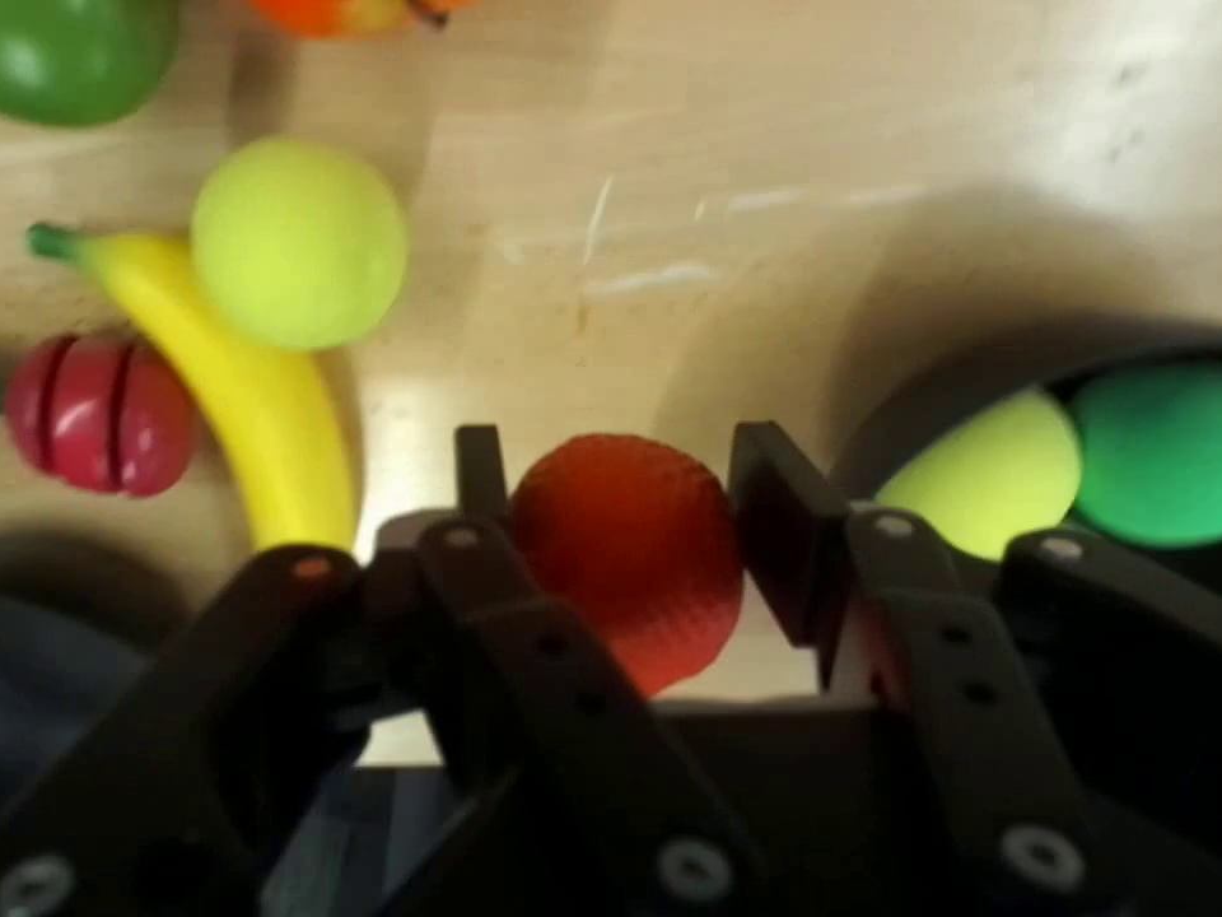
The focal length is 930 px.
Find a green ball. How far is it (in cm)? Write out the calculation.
Position in the image: (299, 237)
Edges: (193, 224), (405, 266)
Span in the image = √((405 - 193)² + (266 - 224)²) = 216 px
Real span ≈ 5.9 cm
Depth = focal length · real span / span in the image = 930 · 5.9 / 216 = 25.4 cm
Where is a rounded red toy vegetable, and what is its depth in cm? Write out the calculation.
Position in the image: (96, 399)
Edges: (91, 489), (108, 340)
Span in the image = √((108 - 91)² + (489 - 340)²) = 150 px
Real span ≈ 4.7 cm
Depth = focal length · real span / span in the image = 930 · 4.7 / 150 = 29.1 cm
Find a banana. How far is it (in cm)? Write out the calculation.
Position in the image: (255, 383)
Edges: (119, 233), (352, 544)
Span in the image = √((352 - 119)² + (544 - 233)²) = 389 px
Real span ≈ 12.3 cm
Depth = focal length · real span / span in the image = 930 · 12.3 / 389 = 29.4 cm
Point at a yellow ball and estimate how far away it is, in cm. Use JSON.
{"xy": [989, 482], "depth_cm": 26.5}
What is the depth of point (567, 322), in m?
0.306
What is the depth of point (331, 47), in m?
0.270
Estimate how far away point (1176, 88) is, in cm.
25.8
